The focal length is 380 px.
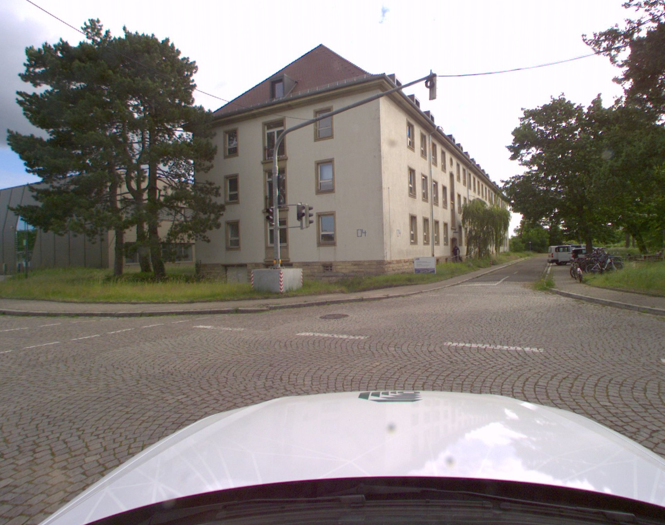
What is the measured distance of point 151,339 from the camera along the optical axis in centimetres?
808

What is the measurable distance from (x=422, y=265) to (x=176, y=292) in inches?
505

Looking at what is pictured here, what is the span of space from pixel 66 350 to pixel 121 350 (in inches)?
40.0

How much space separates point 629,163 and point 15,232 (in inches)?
2299

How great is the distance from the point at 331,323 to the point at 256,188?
21459 mm

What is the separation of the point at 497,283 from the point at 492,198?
48884 millimetres

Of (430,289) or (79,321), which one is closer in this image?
(79,321)

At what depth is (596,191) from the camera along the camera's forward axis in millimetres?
11734

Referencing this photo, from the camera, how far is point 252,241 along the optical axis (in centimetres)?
2867

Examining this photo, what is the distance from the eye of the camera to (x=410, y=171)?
27322 millimetres

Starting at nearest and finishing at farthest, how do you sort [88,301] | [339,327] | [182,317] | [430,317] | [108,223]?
[339,327]
[430,317]
[182,317]
[88,301]
[108,223]

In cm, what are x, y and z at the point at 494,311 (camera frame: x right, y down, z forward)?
(419, 123, 919)

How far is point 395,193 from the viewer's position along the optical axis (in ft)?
80.1

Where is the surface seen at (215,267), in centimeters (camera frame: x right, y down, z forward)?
(-884, 34, 3080)

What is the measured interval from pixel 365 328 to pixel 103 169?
21856 millimetres

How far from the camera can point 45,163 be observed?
23478mm

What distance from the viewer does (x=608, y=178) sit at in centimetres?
1045

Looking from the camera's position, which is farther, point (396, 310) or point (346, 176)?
point (346, 176)

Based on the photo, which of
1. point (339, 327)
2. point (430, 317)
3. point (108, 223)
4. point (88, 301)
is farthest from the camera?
point (108, 223)

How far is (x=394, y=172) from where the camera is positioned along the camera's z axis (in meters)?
24.4

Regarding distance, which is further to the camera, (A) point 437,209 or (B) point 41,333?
(A) point 437,209

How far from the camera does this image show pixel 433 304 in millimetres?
10740

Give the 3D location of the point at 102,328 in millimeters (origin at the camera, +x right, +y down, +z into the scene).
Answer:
(-5501, 1562, 10135)
